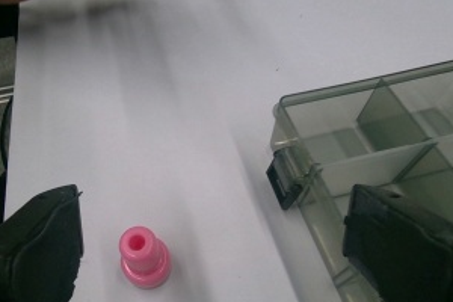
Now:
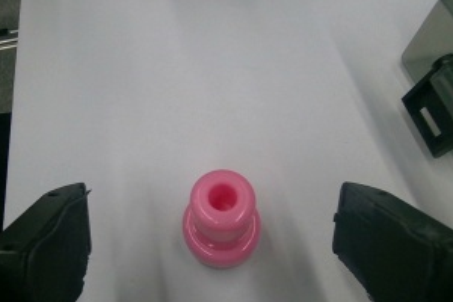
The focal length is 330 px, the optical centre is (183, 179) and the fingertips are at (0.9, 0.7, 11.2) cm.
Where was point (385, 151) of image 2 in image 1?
[258, 207]
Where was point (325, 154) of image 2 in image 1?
[220, 210]
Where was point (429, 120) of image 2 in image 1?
[280, 186]
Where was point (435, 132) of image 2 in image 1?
[283, 194]
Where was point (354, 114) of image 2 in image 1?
[239, 182]
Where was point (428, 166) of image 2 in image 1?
[283, 216]
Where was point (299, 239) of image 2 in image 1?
[201, 268]
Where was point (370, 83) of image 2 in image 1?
[251, 161]
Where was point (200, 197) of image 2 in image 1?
[125, 243]
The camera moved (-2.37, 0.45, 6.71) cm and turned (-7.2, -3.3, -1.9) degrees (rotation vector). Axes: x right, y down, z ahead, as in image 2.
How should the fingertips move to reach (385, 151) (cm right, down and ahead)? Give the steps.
Same point in image 1: (258, 207)
Lens distortion: small
With the camera's turn undone = (258, 207) rotated by (7.2, 3.3, 1.9) degrees = (278, 168)
Shift in x = 278 − 385 = -107 px
Pixels from centre = 278 − 183 = 95 px
Depth = (focal length × move right − pixels from centre × move ahead) / shift = (330 × (-2.37) − 95 × 6.71) / (-107) = (-782.1 − 637.45) / (-107) = -1419.55 / (-107) = 13.3 cm
Right of the camera = (x − centre x) × depth / focal length = (385 − 183) × 13.3 / 330 = 8.1 cm
Down from the camera = (y − centre y) × depth / focal length = (151 − 179) × 13.3 / 330 = -1.1 cm
Offset = (right, down, depth) − fingertips = (8.1, -1.1, 13.3) − (0.9, 0.7, 11.2) = (7.2, -1.8, 2.1) cm
If I closed now, would that point be between the fingertips? no
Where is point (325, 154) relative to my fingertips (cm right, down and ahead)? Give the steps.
Same point in image 1: (220, 210)
Lens distortion: small
With the camera's turn undone = (220, 210) rotated by (7.2, 3.3, 1.9) degrees = (239, 170)
Shift in x = 239 − 325 = -86 px
Pixels from centre = 239 − 183 = 56 px
Depth = (focal length × move right − pixels from centre × move ahead) / shift = (330 × (-2.37) − 56 × 6.71) / (-86) = (-782.1 − 375.76) / (-86) = -1157.86 / (-86) = 13.5 cm
Right of the camera = (x − centre x) × depth / focal length = (325 − 183) × 13.5 / 330 = 5.8 cm
Down from the camera = (y − centre y) × depth / focal length = (154 − 179) × 13.5 / 330 = -1.0 cm
Offset = (right, down, depth) − fingertips = (5.8, -1.0, 13.5) − (0.9, 0.7, 11.2) = (4.9, -1.7, 2.3) cm
If I closed now, would that point be between the fingertips? no
